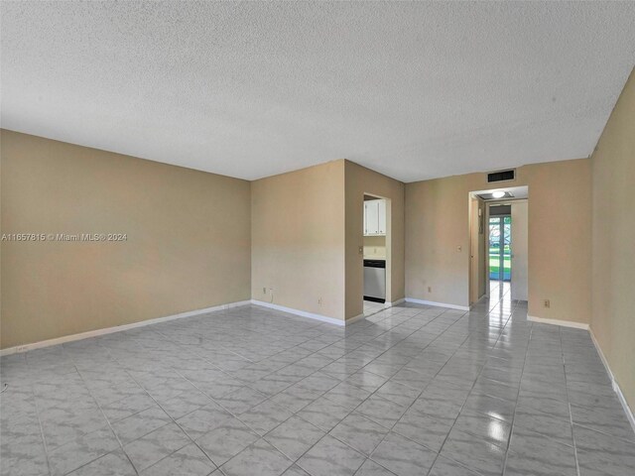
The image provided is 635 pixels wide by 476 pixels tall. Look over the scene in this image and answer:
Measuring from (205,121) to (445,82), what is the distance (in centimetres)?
232

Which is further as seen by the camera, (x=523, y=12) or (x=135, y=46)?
(x=135, y=46)

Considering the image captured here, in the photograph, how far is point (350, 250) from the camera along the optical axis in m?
4.51

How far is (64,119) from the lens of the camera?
2.98 meters

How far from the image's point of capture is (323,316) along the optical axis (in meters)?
4.68

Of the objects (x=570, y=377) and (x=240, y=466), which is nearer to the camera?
(x=240, y=466)

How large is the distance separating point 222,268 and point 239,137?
9.26 ft

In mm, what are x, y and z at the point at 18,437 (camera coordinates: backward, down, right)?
(-1899, 1317, -1970)

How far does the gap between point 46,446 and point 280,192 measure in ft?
14.2

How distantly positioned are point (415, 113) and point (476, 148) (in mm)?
1550

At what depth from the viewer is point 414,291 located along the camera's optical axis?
605cm

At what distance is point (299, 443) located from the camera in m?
1.86

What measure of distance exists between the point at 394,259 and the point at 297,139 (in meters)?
3.31

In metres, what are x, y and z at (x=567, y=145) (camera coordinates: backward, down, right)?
(-3.67, -1.18, 3.18)

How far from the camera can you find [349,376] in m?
2.79

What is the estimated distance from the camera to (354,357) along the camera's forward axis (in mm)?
3246

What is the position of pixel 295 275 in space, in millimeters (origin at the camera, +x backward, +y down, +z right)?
(-5152, 665, -399)

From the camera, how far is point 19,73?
2.15 m

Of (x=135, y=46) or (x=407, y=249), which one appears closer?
(x=135, y=46)

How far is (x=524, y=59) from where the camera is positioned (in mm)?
1945

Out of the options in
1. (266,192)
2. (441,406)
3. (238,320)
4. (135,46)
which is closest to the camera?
(135,46)

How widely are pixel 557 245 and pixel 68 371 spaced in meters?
6.41

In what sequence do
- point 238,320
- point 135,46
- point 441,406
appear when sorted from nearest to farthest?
point 135,46, point 441,406, point 238,320
